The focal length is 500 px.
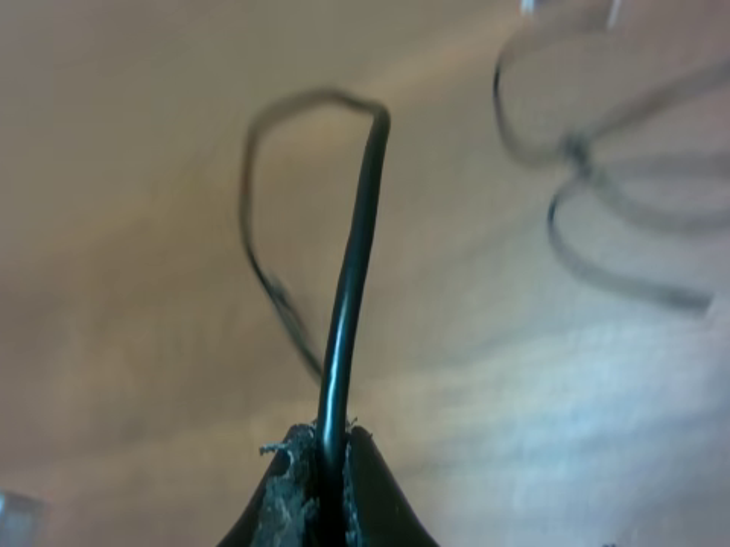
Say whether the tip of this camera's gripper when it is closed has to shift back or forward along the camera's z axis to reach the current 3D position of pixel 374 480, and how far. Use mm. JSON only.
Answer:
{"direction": "back", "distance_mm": 25}

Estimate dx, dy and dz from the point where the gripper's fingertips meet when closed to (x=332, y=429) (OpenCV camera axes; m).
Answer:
(-0.001, -0.007, -0.009)

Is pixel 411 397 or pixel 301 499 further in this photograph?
pixel 411 397

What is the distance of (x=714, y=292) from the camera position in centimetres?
37.6

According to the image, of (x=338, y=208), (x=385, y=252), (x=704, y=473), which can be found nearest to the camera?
(x=704, y=473)

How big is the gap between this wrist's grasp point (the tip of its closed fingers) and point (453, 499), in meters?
0.356

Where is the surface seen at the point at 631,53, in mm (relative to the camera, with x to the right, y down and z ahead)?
(246, -203, 464)

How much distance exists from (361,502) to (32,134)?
2.382ft

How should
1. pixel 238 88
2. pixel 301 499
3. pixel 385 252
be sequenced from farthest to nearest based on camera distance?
pixel 238 88 > pixel 385 252 > pixel 301 499

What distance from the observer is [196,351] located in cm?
58.0

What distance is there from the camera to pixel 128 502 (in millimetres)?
554

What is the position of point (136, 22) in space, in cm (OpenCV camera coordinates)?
(-24.1, -26.6, 50.4)

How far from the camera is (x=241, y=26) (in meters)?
0.526

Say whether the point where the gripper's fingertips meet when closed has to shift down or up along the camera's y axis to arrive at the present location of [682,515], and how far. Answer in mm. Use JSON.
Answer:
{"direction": "down", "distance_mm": 130}

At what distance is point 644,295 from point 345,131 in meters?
0.362

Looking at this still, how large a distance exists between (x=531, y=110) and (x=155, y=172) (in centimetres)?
51.4

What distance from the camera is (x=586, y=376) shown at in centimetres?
39.5

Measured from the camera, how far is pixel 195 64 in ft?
1.835

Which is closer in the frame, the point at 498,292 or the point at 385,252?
the point at 498,292

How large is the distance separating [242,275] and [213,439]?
0.189m

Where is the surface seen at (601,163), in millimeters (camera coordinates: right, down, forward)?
(208, -97, 443)

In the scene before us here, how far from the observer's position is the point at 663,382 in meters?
0.372

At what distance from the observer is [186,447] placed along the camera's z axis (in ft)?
1.778

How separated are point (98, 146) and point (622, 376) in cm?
66.5

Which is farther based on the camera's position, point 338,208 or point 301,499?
point 338,208

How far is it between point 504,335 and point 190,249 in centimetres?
41.6

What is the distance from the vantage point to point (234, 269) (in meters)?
0.595
